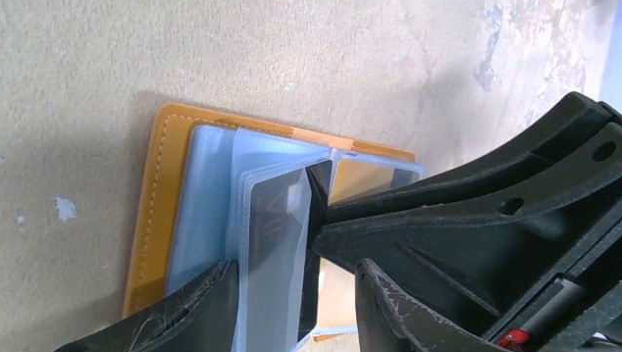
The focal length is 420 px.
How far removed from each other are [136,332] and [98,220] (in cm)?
6.0

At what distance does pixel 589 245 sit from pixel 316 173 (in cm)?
10.3

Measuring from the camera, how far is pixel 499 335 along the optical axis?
0.524 feet

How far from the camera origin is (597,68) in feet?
1.67

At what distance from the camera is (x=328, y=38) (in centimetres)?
18.1

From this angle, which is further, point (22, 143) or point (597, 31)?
point (597, 31)

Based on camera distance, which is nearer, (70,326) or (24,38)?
(24,38)

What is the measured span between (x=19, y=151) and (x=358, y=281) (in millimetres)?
103

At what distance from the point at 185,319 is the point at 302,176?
0.09 meters

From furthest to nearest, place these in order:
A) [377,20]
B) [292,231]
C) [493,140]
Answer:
[493,140], [377,20], [292,231]

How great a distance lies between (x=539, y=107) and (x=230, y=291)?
36.7 centimetres

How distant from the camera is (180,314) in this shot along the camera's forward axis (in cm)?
9.1

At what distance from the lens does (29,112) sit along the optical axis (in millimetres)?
111

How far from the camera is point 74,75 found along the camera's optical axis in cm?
11.6

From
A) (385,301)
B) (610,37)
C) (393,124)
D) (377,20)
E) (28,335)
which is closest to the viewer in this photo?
(385,301)

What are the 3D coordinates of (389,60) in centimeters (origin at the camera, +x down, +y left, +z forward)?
(-5.8, -4.0, 21.5)

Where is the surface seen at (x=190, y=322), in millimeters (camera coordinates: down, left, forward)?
(31, 25, 87)

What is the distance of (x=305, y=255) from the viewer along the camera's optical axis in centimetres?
18.1

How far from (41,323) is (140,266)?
31 millimetres

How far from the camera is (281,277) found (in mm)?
171

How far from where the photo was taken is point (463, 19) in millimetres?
259

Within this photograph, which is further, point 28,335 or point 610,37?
point 610,37

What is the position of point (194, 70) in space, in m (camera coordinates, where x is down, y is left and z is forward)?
(-0.035, 0.038, 0.141)
